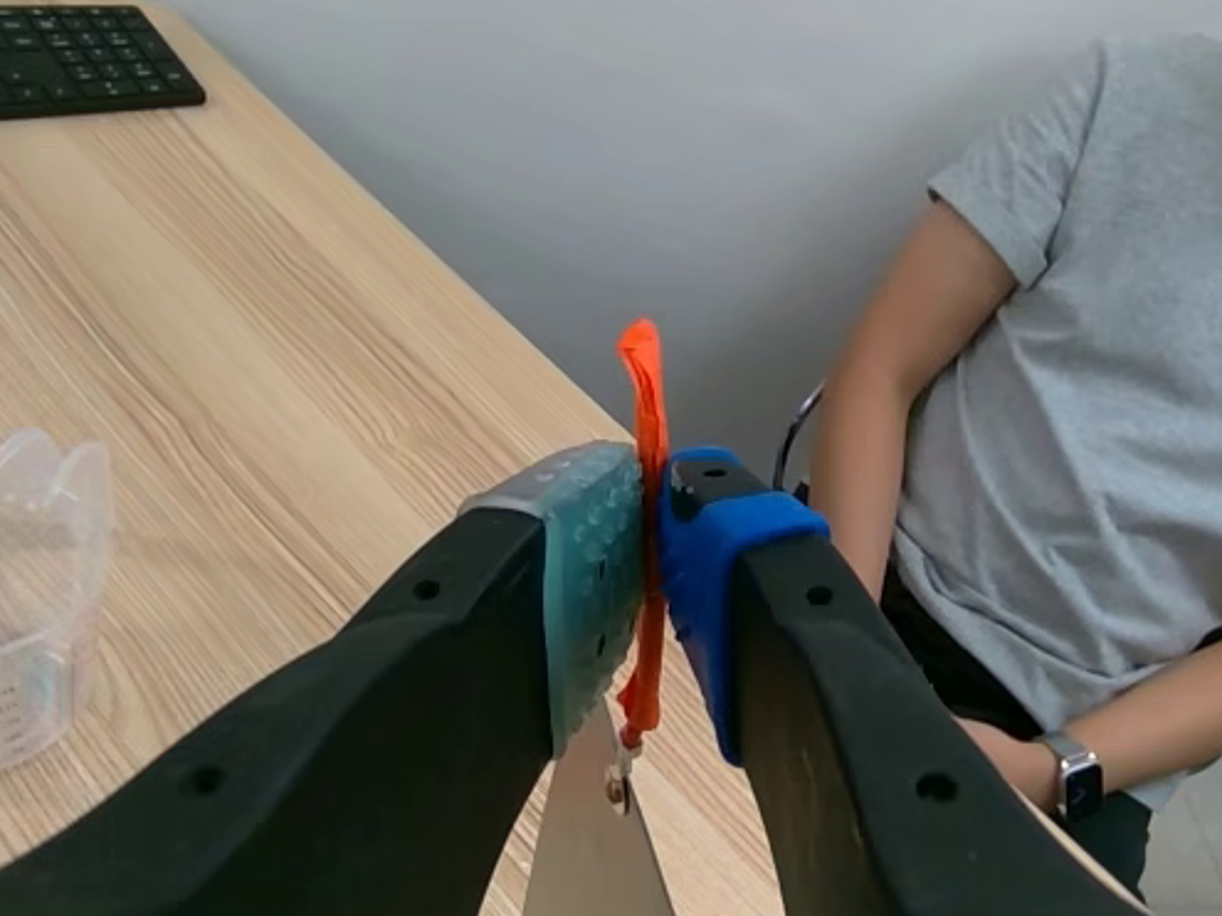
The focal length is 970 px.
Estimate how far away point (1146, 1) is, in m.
0.853
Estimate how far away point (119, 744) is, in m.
0.393
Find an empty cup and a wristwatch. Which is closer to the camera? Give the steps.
Empty cup: at (13, 596), depth ≈ 41.6 cm
Wristwatch: at (1075, 781), depth ≈ 70.7 cm
Depths: 41.6 < 70.7
Answer: empty cup
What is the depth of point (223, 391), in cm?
53.8
